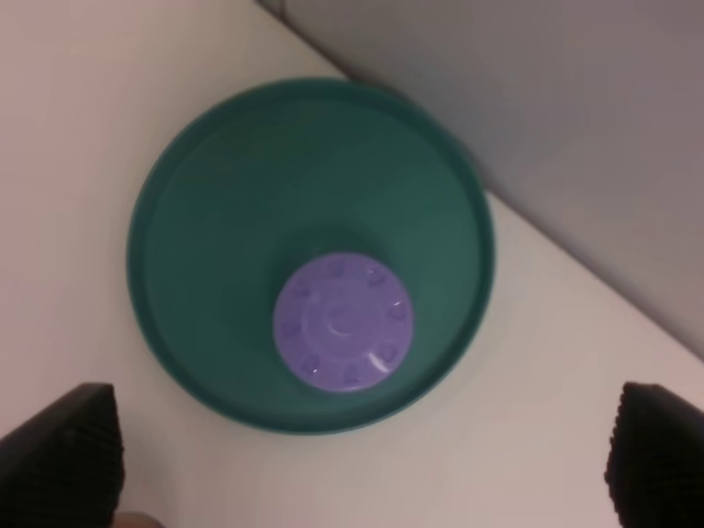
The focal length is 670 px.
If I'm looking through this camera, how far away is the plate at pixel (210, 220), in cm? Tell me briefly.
From the viewpoint of this photo, the plate at pixel (210, 220) is 42.1 centimetres away.

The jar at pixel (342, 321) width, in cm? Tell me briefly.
From the image, the width of the jar at pixel (342, 321) is estimated at 8.0 centimetres.

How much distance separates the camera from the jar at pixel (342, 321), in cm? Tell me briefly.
The jar at pixel (342, 321) sits 38.2 centimetres from the camera.

